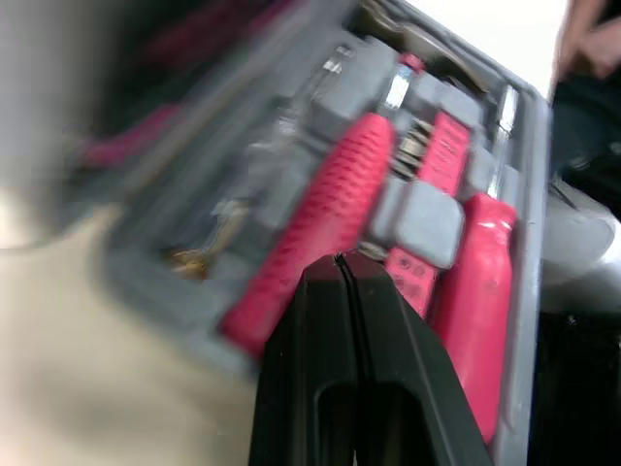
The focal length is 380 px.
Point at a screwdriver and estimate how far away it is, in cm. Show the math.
Pixel: (328, 220)
Opposite edges: (306, 191), (362, 226)
Size in the image = sqrt((362 - 306)**2 + (226 - 191)**2) = 66 px
Real size ~ 2.1 cm
Depth = focal length * real size / size in the image = 380 * 2.1 / 66 = 12.1 cm
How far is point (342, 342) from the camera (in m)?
0.061
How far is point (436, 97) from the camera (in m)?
0.166
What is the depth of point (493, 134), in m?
0.181
